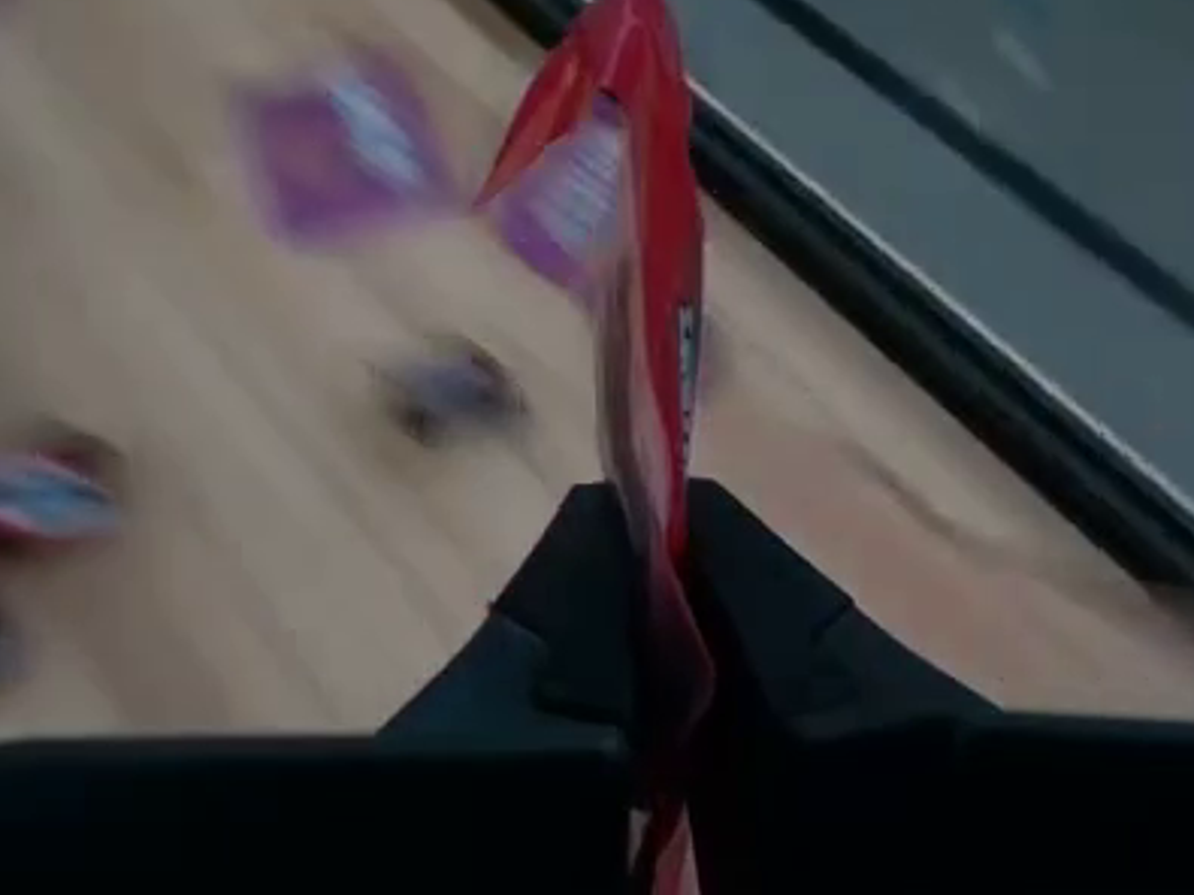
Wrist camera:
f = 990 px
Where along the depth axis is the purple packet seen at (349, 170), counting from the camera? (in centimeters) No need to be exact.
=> ~39 cm
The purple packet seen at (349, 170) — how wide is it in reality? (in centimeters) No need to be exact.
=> ~7 cm
